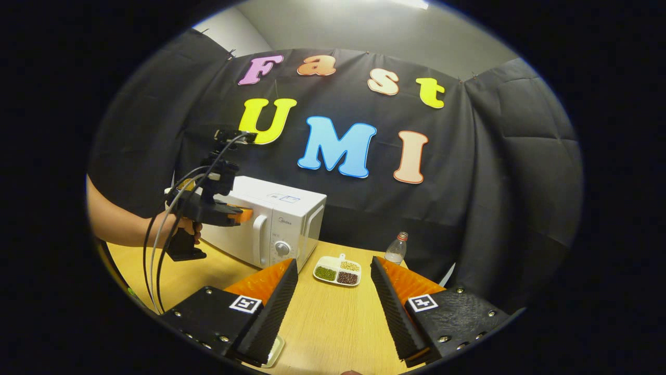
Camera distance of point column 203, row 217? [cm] About 21.9 cm
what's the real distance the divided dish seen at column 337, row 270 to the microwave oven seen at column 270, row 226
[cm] About 29.9 cm
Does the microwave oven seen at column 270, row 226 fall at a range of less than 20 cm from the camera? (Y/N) N
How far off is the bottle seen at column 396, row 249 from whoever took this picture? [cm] About 44.4 cm
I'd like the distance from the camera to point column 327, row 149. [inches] About 29.9 in
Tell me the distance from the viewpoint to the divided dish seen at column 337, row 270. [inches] About 20.1 in
